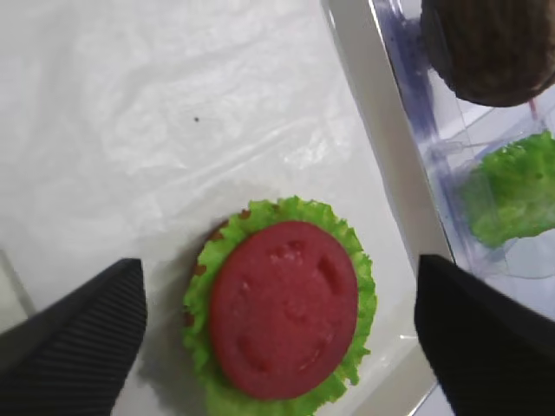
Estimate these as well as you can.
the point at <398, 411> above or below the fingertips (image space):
below
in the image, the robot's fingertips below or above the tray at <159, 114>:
below
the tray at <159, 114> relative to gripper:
left by 2.2 inches, up by 1.2 inches, forward by 3.6 inches
